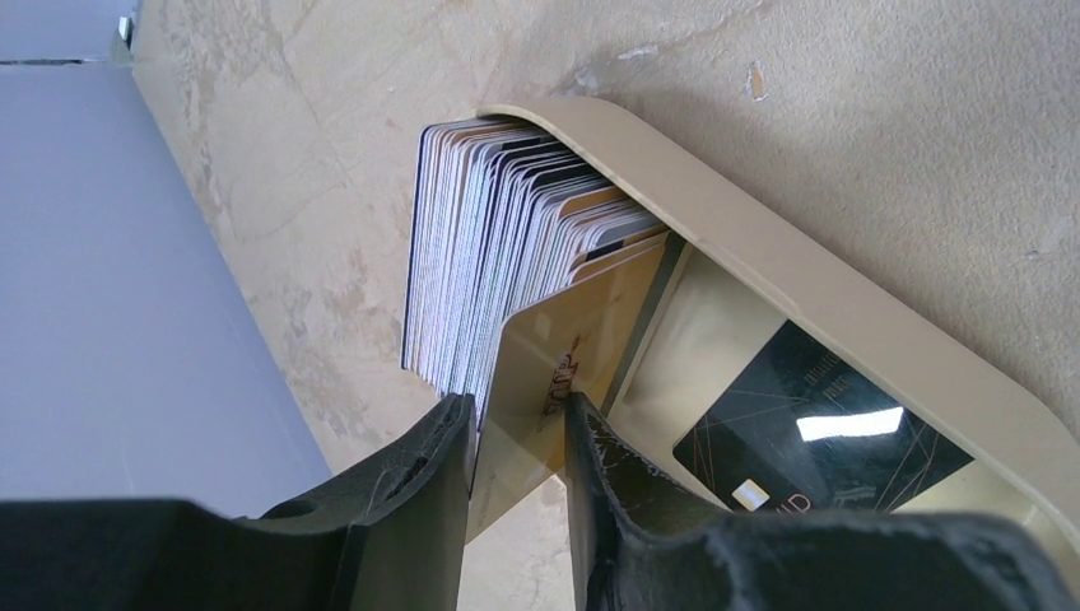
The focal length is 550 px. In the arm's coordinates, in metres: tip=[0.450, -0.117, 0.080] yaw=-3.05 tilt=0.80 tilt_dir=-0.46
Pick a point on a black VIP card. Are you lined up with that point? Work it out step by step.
Black VIP card: at (804, 442)
Spot straight below the gripper: (641, 327)
Offset right in the picture ~ 0.060 m
Offset up in the picture ~ -0.016 m
Picture right, in the arm's axes = (cos(yaw), sin(yaw)) = (cos(-3.05), sin(-3.05)) = (-0.996, -0.091)
Picture up, in the arm's axes = (-sin(yaw), cos(yaw)) = (0.091, -0.996)
Move = offset right * picture right + offset up * picture up = 0.060 * (-0.996, -0.091) + (-0.016) * (0.091, -0.996) = (-0.061, 0.010) m
New position = tip + move = (0.450, -0.117) + (-0.061, 0.010) = (0.389, -0.107) m
Length of the move = sqrt((-0.061)**2 + 0.010**2) = 0.062 m
Lined up (within 0.02 m)? 0.062 >= 0.02, so no
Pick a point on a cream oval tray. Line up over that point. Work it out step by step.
Cream oval tray: at (958, 393)
Spot straight below the gripper: (641, 327)
Offset right in the picture ~ 0.090 m
Offset up in the picture ~ 0.026 m (as if seen from straight overhead; perspective puts the point's pixel below the landing spot)
Picture right, in the arm's axes = (cos(yaw), sin(yaw)) = (cos(-3.05), sin(-3.05)) = (-0.996, -0.091)
Picture up, in the arm's axes = (-sin(yaw), cos(yaw)) = (0.091, -0.996)
Move = offset right * picture right + offset up * picture up = 0.090 * (-0.996, -0.091) + 0.026 * (0.091, -0.996) = (-0.087, -0.034) m
New position = tip + move = (0.450, -0.117) + (-0.087, -0.034) = (0.363, -0.151) m
Length of the move = sqrt((-0.087)**2 + (-0.034)**2) = 0.093 m
Lined up to begin with (within 0.02 m)? 0.093 >= 0.02, so no
